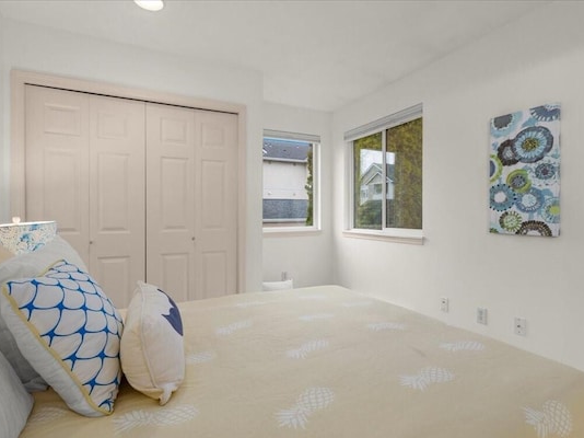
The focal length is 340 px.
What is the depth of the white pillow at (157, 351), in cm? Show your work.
Edges: (153, 285), (153, 398)
True size ≈ 29.5 cm
Apparent size = 398 - 285 = 113 px
Depth = focal length · true size / apparent size = 340 · 29.5 / 113 = 88.8 cm
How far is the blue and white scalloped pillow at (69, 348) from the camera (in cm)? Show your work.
Edges: (7, 281), (110, 413)
True size ≈ 39.1 cm
Apparent size = √((110 - 7)² + (413 - 281)²) = 167 px
Depth = focal length · true size / apparent size = 340 · 39.1 / 167 = 79.6 cm
